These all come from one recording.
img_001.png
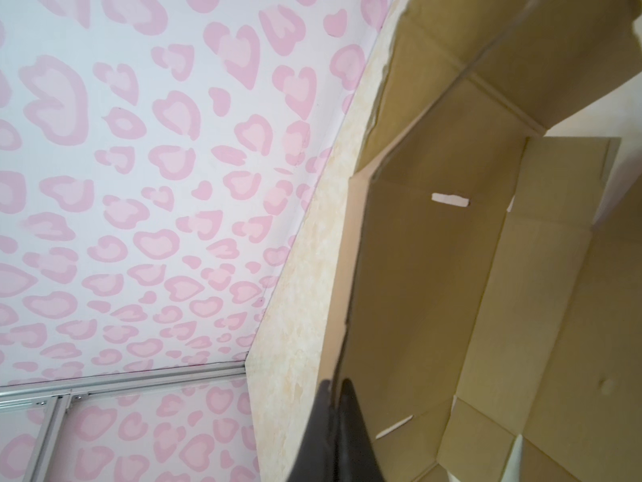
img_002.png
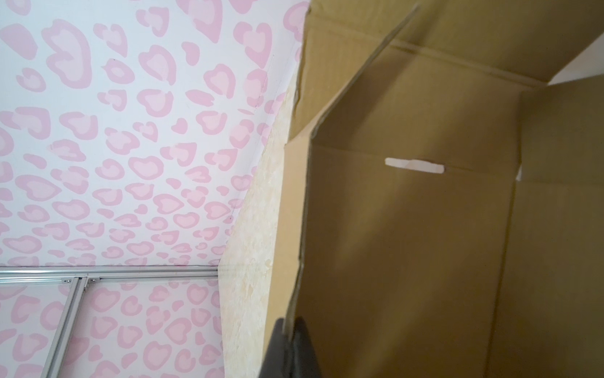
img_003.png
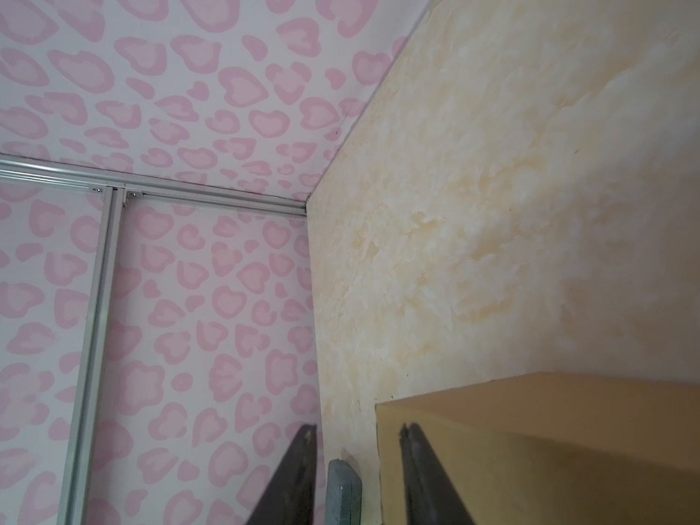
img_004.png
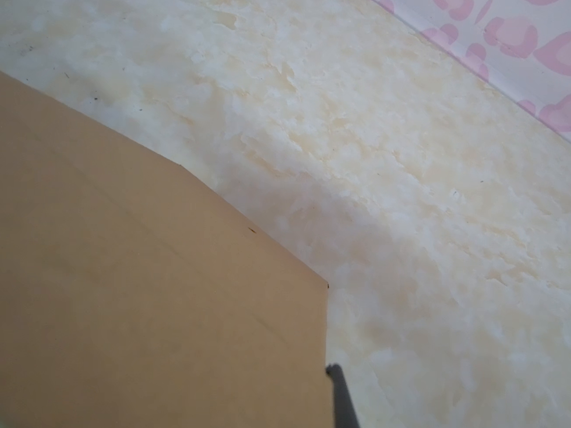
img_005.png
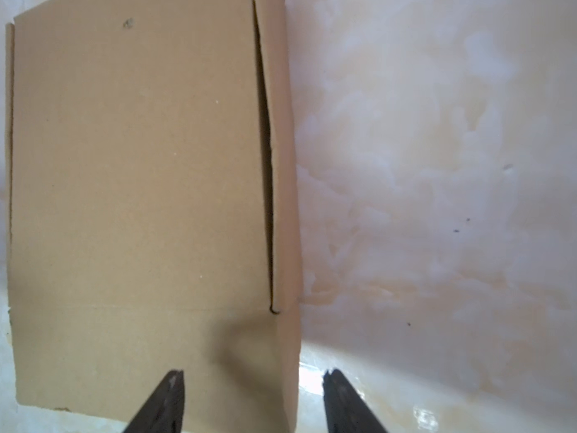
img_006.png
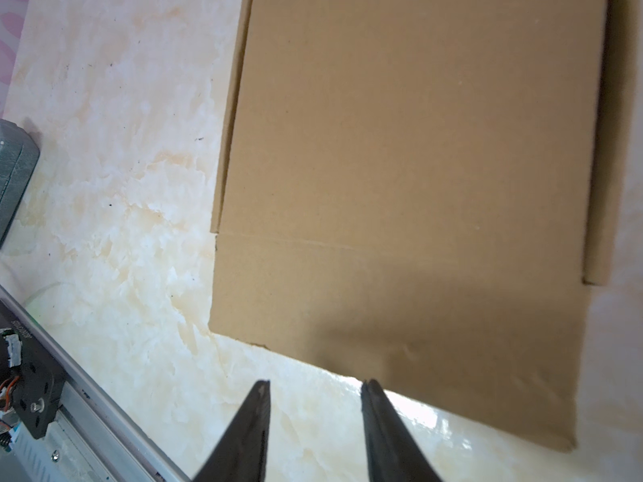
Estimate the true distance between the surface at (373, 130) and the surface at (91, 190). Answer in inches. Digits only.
12.6
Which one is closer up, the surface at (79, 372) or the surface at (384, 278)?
surface at (384, 278)
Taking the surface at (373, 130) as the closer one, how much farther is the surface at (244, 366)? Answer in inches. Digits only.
3.1
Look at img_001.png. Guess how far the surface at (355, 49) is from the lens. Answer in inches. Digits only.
16.6
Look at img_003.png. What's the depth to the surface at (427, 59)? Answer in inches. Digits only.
15.1
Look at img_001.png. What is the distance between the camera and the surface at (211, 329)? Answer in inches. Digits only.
27.6
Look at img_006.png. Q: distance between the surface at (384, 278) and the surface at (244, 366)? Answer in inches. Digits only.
5.2
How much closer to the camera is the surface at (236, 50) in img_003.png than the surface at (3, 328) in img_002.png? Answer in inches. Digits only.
4.0
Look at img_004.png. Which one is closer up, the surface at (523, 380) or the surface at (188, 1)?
surface at (523, 380)
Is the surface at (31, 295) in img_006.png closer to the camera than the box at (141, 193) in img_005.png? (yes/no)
no
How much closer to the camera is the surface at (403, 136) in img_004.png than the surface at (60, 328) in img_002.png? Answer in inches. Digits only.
8.2
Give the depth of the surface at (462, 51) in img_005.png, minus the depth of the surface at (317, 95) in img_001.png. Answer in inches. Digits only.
-11.9
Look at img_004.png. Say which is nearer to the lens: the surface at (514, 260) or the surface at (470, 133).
surface at (514, 260)
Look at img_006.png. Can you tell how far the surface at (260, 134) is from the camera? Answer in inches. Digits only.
5.1
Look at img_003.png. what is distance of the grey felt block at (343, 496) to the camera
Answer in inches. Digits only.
18.1
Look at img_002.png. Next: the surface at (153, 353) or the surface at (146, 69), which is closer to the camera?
surface at (146, 69)
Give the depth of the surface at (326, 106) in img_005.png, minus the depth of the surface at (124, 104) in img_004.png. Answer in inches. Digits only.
-7.7
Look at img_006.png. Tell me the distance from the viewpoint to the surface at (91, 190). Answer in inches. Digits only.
11.1
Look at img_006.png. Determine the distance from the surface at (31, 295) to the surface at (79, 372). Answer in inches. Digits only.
5.2
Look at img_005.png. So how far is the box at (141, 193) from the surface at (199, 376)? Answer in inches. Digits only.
3.0
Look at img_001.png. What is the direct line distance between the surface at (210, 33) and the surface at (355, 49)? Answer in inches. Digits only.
8.2
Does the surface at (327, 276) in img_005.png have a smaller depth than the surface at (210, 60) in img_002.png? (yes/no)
yes
